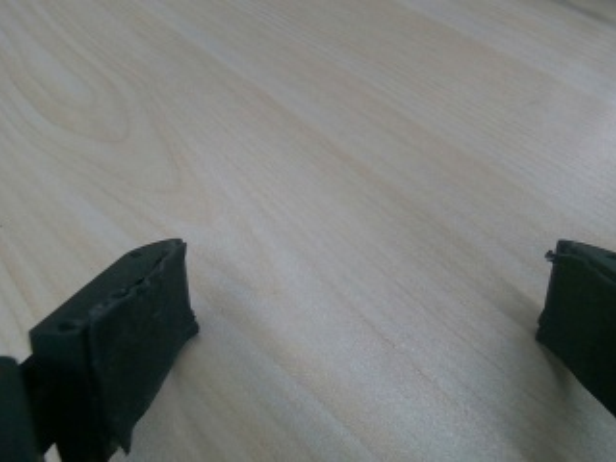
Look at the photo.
tabletop visible = Yes
distance camera to the spot at (443, 341) (centimetres) = 10
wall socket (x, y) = No wall socket in this image
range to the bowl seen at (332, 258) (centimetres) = Bowl not found
camera range to the spot at (497, 297) (centimetres) = 10
